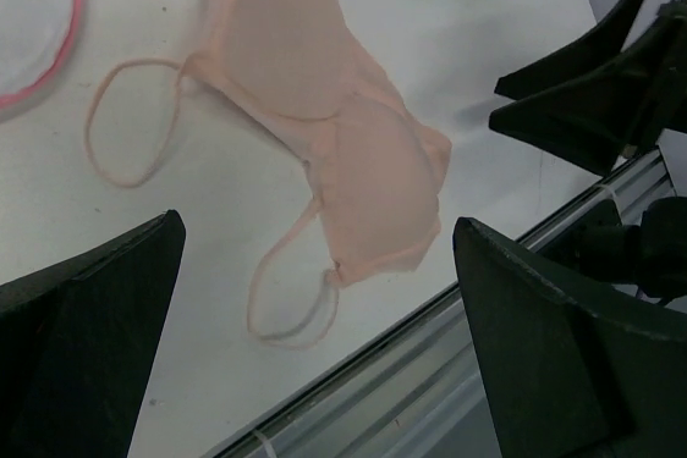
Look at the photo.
Input: How far would the fingers have to move in a straight line to touch the bra at (301,79), in inches?
Output: 9.7in
Input: How far would the fingers have to move in a straight line to touch the bag at (0,7), in inches?
Output: 9.8in
